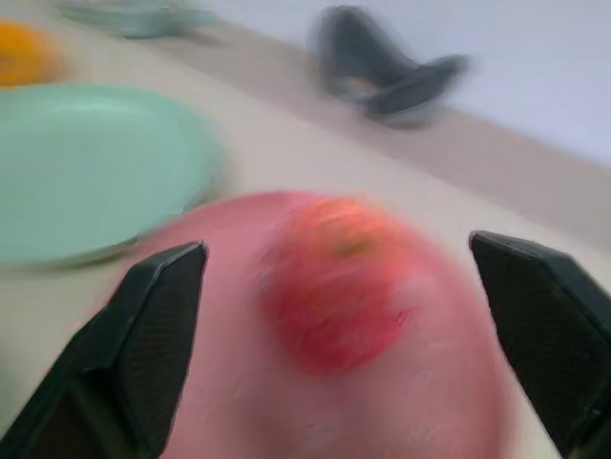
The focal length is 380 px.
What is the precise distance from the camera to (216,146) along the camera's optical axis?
0.327 m

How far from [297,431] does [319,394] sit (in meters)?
0.020

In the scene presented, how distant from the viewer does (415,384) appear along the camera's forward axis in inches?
7.42

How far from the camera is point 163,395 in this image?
7.1cm

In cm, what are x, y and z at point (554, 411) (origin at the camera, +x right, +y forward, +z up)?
(4.7, 7.0, -3.4)

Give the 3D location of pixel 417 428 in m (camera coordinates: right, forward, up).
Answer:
(0.053, 0.172, -0.091)

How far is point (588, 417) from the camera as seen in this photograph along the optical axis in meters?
0.062

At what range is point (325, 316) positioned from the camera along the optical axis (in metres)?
0.162

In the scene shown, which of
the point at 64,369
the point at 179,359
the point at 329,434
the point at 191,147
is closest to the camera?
the point at 64,369

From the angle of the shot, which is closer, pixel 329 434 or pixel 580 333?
pixel 580 333

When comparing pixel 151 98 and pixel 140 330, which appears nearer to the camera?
pixel 140 330

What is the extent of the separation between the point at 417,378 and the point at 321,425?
0.183ft

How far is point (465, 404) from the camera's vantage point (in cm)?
17.7

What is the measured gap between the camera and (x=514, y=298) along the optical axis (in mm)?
81

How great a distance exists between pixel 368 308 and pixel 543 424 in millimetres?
91

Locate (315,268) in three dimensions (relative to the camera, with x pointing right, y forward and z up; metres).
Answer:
(0.006, 0.161, -0.017)

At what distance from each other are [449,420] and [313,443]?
0.209 ft

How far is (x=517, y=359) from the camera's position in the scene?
81 mm

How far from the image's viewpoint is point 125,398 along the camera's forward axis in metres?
0.059

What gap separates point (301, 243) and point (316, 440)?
86 mm

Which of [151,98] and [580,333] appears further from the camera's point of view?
[151,98]

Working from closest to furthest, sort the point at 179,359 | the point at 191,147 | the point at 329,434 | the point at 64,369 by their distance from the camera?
the point at 64,369, the point at 179,359, the point at 329,434, the point at 191,147

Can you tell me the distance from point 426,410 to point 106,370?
164mm
